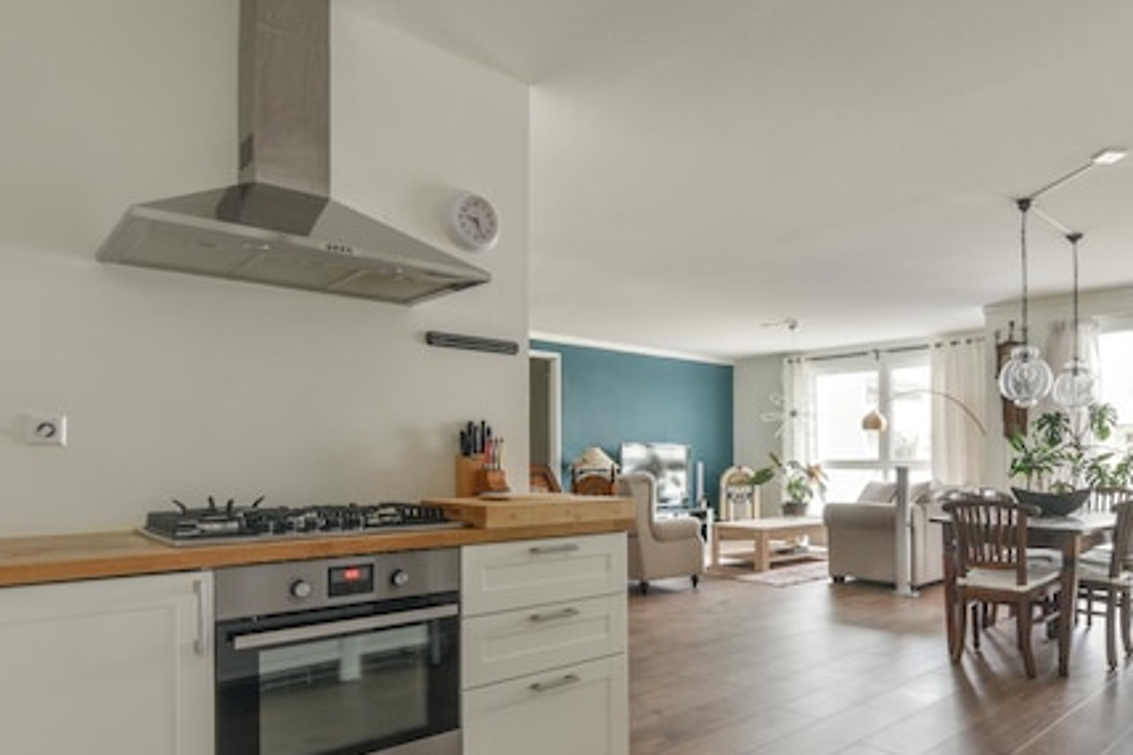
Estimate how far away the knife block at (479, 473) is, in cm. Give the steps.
Opposite edges: (454, 485), (509, 485)
True size ≈ 17.5 cm
Apparent size = 509 - 454 = 55 px
Focal length ≈ 750 px
Depth = focal length × true size / apparent size = 750 × 17.5 / 55 = 238.6 cm
